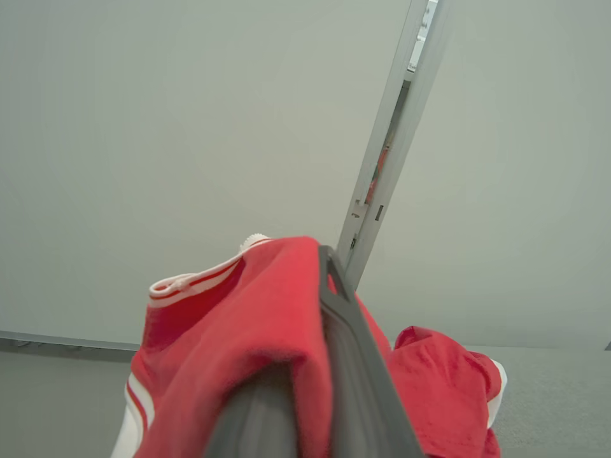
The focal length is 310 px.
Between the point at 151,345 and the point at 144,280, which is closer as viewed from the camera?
the point at 151,345

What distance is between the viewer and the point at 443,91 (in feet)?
1.909

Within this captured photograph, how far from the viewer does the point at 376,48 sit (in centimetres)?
53.6

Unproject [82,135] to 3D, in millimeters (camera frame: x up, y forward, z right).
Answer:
(157, 510, -374)

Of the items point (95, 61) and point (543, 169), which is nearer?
point (95, 61)

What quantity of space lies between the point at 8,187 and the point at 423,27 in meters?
0.779

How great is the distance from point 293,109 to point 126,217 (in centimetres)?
36.9

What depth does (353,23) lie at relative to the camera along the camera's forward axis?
1.685 ft

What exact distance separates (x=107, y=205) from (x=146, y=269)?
0.144m

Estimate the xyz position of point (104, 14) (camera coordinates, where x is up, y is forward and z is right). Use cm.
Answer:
(31.8, 44.3, -29.9)

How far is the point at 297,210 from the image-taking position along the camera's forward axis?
2.063 feet

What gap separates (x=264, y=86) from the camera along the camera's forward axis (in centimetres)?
52.9

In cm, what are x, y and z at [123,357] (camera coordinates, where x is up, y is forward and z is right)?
(-30.7, 72.8, -43.3)

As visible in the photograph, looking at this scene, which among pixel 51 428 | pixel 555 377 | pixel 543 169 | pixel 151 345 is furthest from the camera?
pixel 543 169

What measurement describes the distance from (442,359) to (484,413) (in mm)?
57

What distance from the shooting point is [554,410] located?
0.389 meters

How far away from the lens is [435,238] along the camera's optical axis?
0.702m

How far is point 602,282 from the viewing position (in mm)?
838

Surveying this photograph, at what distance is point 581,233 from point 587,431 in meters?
0.571

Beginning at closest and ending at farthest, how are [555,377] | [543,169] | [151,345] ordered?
1. [151,345]
2. [555,377]
3. [543,169]

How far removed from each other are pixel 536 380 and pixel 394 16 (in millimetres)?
615

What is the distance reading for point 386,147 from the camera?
62.4cm

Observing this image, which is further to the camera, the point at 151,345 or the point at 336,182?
the point at 336,182
